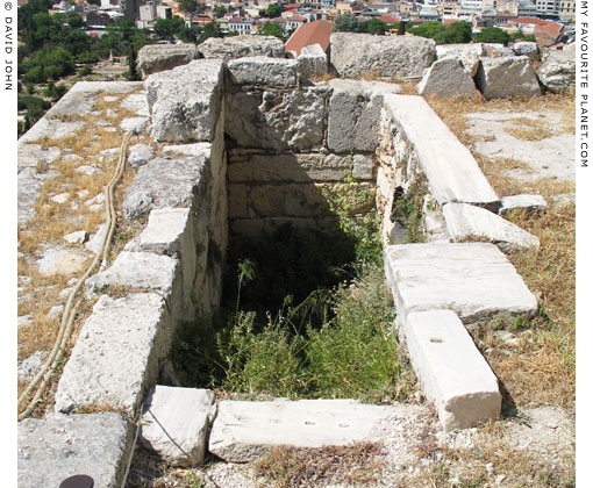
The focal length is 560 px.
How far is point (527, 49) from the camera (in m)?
7.457
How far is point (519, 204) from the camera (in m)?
4.000
